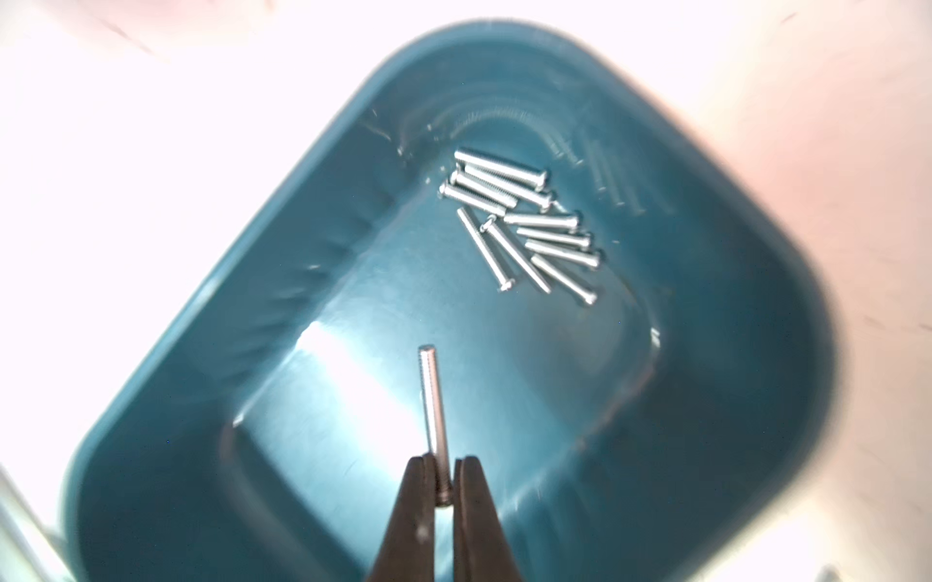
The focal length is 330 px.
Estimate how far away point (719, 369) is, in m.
0.125
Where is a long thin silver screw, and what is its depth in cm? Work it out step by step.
Location: (506, 282)
Endpoints: (463, 207), (509, 289)
Size in pixels = √((509 − 463)² + (289 − 207)²) = 94 px
Actual size ≈ 4.3 cm
Distance from the camera = focal length × actual size / size in pixels = 330 × 4.3 / 94 = 15.1 cm
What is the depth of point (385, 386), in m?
0.166
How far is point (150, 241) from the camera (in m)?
0.178
